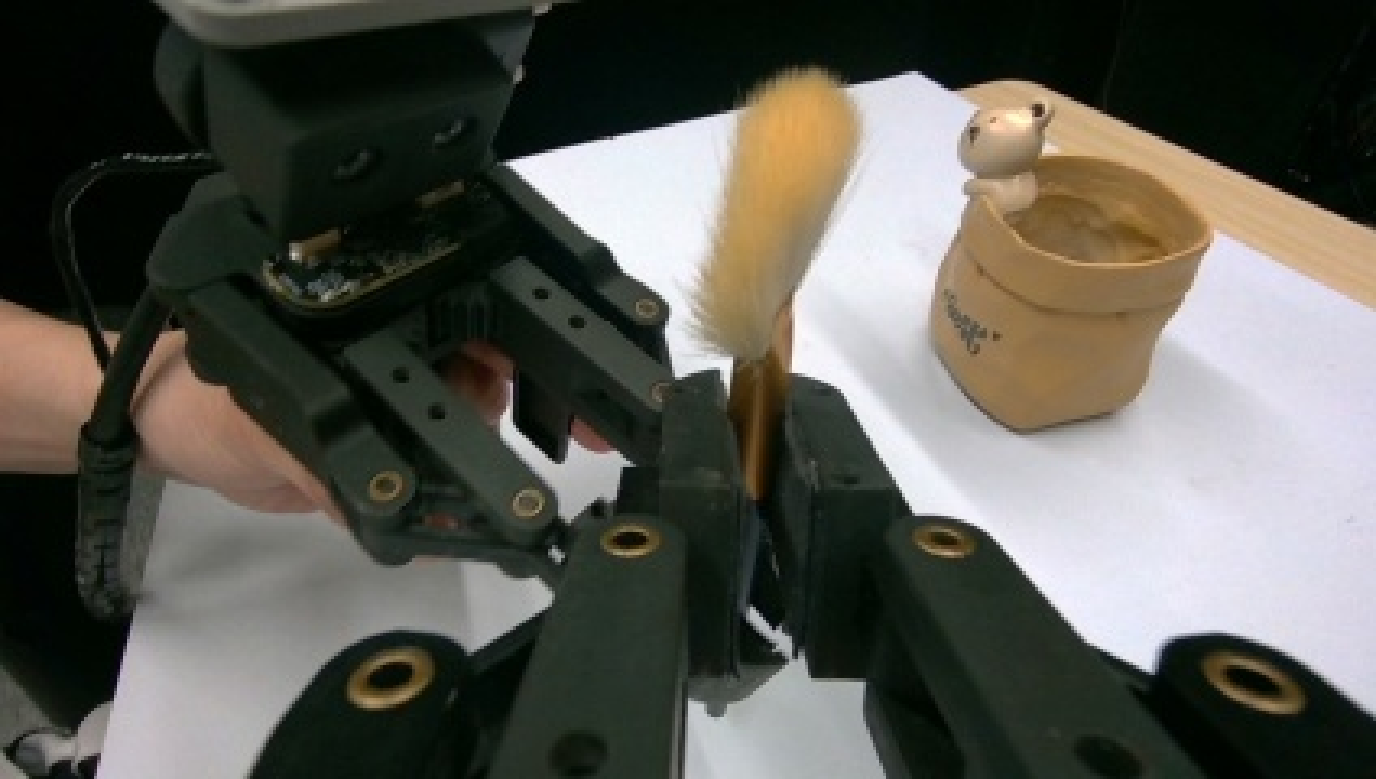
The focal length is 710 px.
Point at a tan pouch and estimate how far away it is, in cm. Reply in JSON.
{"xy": [1069, 274], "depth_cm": 21.6}
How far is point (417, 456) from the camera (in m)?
0.127
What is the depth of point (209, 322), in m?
0.123
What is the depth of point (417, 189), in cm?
14.7
